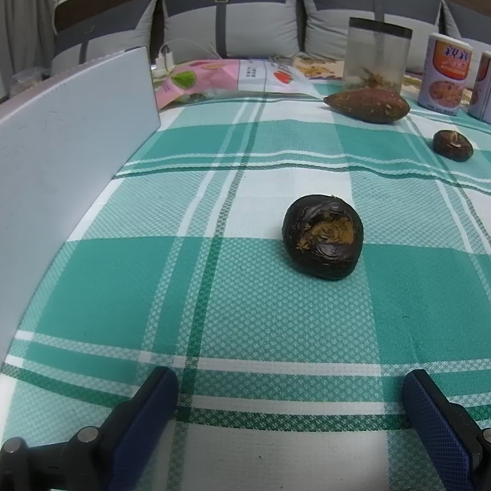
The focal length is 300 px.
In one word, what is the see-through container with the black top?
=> Jar
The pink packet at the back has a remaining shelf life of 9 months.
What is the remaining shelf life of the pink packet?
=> 9 months
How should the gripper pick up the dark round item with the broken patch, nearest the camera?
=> Close gently on its sides, avoiding the broken patch so it doesn't tear further.
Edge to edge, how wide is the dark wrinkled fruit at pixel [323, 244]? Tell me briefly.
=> Somewhere near 39 mm.
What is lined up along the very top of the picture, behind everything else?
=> Grey and white cushions
